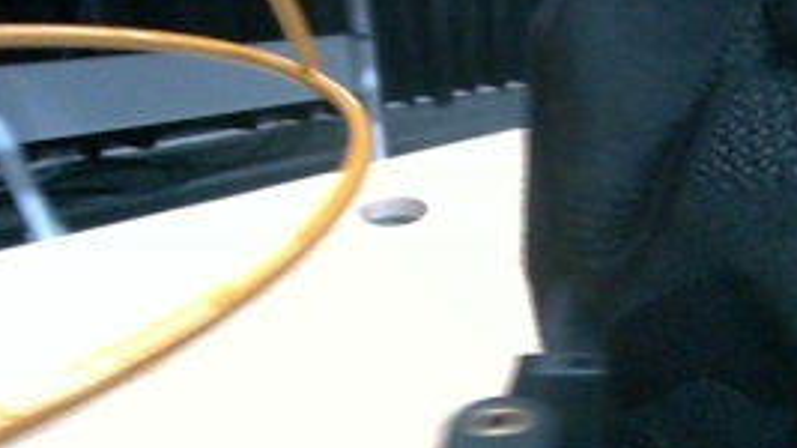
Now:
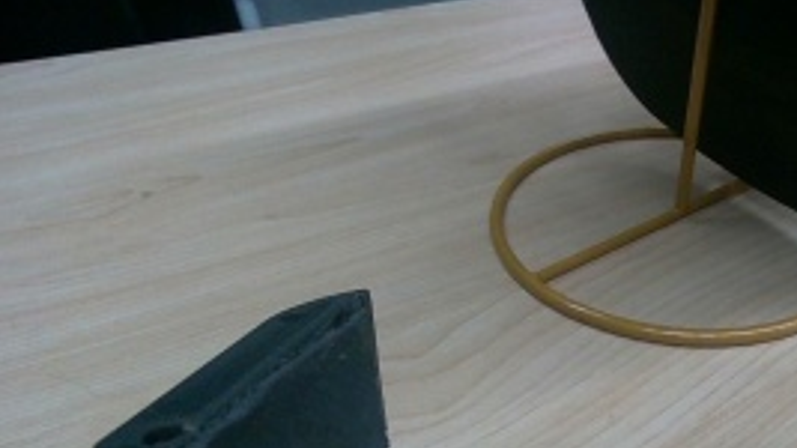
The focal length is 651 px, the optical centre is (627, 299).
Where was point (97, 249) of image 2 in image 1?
out of view
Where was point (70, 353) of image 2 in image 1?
out of view
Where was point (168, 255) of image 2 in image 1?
out of view
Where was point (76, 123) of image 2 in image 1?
out of view
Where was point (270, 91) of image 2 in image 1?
out of view
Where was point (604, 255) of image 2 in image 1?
out of view
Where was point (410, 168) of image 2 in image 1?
out of view
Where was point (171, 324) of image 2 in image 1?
out of view
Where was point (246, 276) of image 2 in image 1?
out of view
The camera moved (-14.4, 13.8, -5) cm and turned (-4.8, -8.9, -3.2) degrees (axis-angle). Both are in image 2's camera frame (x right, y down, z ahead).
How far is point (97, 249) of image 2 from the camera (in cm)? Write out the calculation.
Match in image 1: out of view, so can't triangulate
Depth by eye ≈ 24.7 cm
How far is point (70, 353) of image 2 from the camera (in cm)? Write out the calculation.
Match in image 1: out of view, so can't triangulate
Depth by eye ≈ 20.4 cm
